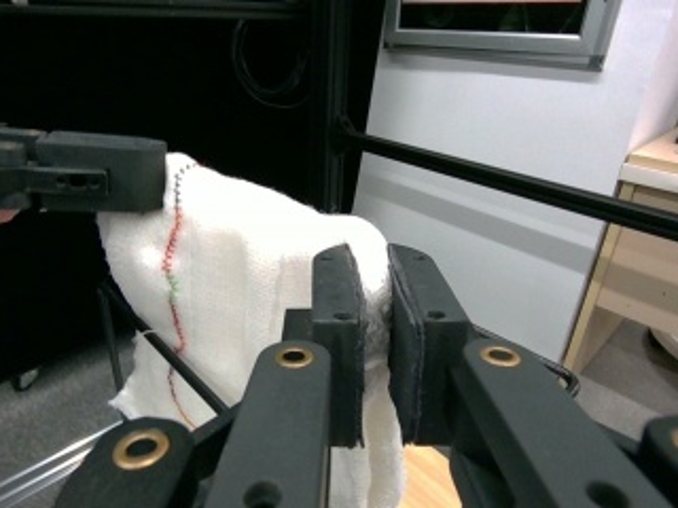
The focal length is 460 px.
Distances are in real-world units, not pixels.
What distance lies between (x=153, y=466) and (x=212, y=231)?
0.12 metres

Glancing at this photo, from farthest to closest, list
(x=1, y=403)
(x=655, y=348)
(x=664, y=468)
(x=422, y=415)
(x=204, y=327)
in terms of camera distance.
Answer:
(x=655, y=348)
(x=1, y=403)
(x=204, y=327)
(x=422, y=415)
(x=664, y=468)

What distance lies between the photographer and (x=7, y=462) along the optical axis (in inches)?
44.78

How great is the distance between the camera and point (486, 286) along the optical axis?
145.4cm

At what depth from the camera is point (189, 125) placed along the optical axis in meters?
1.21

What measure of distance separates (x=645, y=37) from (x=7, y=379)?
178.7 cm

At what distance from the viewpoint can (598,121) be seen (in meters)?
1.09

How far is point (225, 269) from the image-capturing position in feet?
0.53

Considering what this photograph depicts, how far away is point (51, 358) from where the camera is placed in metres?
1.31

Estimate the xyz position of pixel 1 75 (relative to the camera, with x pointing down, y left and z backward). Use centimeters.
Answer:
(-35.7, 67.4, -89.3)

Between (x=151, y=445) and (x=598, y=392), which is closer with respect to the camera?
(x=151, y=445)

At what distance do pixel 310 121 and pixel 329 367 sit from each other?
1303 millimetres

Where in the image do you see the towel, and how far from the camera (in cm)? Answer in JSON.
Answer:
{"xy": [240, 295], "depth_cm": 16.1}

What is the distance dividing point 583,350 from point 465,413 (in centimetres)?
150.7

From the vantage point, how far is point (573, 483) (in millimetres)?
46

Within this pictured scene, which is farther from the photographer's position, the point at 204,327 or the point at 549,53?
the point at 549,53

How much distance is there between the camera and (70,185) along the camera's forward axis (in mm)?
149

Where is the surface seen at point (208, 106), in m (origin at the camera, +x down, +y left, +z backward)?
(-0.395, 0.350, -1.225)
